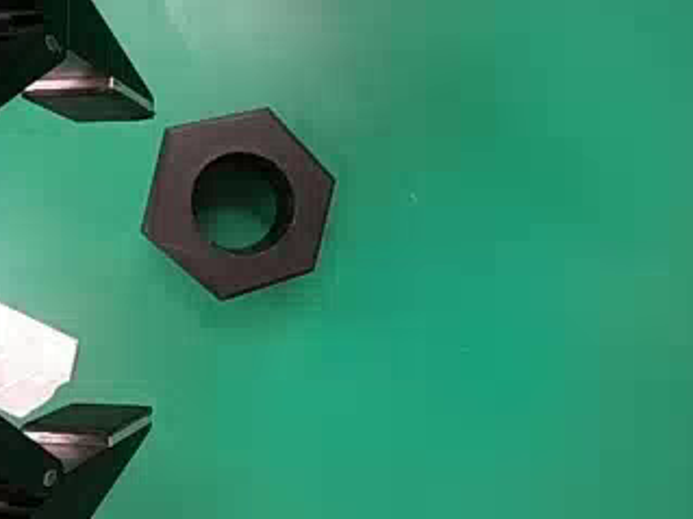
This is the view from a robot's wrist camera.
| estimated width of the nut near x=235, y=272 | 8.5 cm. |
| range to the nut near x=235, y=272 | 24.0 cm. |
